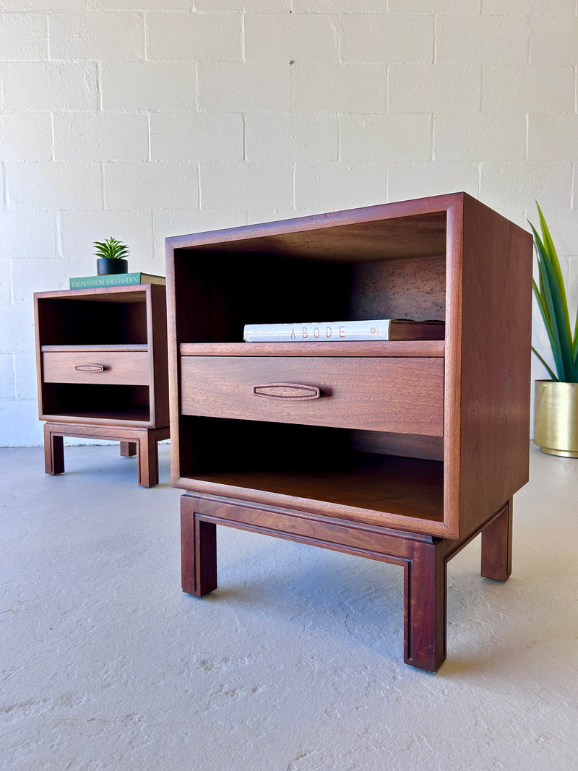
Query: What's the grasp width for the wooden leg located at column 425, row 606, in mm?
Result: That'd be about 56 mm.
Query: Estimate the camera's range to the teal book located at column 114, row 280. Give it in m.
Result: Maybe 2.226 m.
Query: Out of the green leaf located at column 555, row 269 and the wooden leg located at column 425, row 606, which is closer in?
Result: The wooden leg, it seems.
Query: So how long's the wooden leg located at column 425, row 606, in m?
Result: Somewhere around 0.177 m.
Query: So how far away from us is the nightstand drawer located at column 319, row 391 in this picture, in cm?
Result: Its depth is about 122.1 cm.
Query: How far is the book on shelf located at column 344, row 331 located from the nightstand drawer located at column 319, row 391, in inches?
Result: About 3.8 in.
